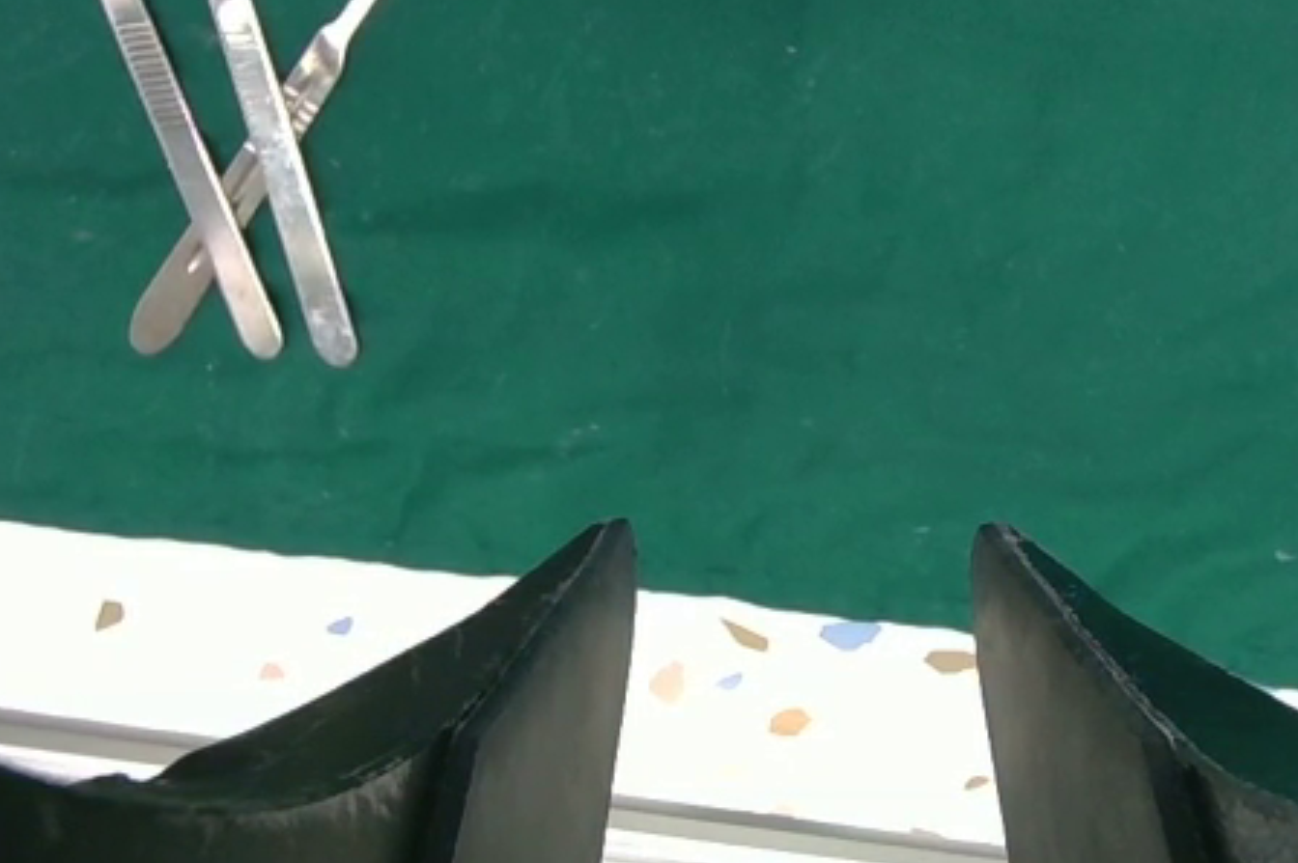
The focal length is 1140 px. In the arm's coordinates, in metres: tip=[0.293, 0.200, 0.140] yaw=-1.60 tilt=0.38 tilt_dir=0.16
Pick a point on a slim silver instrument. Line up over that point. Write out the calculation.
Slim silver instrument: at (140, 47)
Spot straight below the gripper: (846, 223)
Gap right in the image ≈ -0.156 m
Gap up in the image ≈ 0.038 m
Image right, in the arm's axes = (cos(yaw), sin(yaw)) = (cos(-1.60), sin(-1.60)) = (-0.029, -1.000)
Image up, in the arm's axes = (-sin(yaw), cos(yaw)) = (1.000, -0.029)
Move = gap right × image right + gap up × image up = -0.156 × (-0.029, -1.000) + 0.038 × (1.000, -0.029) = (0.043, 0.155) m
Target = tip + move = (0.293, 0.200) + (0.043, 0.155) = (0.336, 0.355) m
Distance to move = √(0.043² + 0.155²) = 0.161 m
Lined up before the move (within 0.02 m)? 0.161 ≥ 0.02, so no
